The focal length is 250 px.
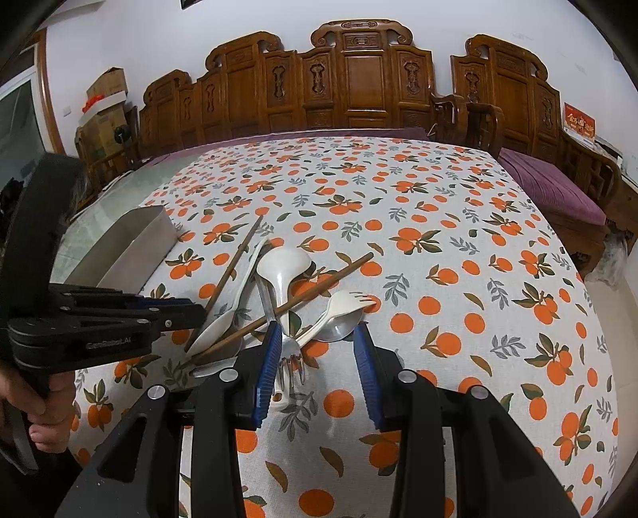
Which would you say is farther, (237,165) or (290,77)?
(290,77)

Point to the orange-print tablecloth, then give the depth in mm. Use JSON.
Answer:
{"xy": [439, 239], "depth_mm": 258}

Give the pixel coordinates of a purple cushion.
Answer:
(550, 183)

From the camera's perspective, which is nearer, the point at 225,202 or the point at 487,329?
the point at 487,329

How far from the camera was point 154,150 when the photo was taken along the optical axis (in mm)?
1465

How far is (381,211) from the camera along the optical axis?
30.9cm

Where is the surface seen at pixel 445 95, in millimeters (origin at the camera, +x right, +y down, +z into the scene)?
(662, -901, 907)

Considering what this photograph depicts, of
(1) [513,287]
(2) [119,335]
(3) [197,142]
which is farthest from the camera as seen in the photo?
(3) [197,142]

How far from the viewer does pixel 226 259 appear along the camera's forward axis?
0.274m

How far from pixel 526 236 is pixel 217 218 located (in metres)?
0.455

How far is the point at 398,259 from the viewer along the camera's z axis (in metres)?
0.243

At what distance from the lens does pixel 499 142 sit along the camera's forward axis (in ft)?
1.669

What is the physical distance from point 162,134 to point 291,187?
1740mm

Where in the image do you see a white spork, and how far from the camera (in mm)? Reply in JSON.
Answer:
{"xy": [339, 309], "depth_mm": 186}

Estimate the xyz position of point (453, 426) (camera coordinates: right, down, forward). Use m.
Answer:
(0.047, 0.054, 0.062)

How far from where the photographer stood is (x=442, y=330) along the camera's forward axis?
0.591 ft

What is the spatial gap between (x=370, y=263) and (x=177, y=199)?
0.418 metres

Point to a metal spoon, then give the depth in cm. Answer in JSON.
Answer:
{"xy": [339, 329], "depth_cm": 18.5}

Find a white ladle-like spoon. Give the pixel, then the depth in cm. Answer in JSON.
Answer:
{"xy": [283, 265], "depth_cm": 22.9}

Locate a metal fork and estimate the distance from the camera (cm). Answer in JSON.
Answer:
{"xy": [289, 361], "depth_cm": 17.0}

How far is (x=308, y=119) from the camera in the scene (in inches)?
44.36

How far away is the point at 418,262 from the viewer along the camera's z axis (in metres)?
0.237

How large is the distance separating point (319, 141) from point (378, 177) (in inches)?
10.85
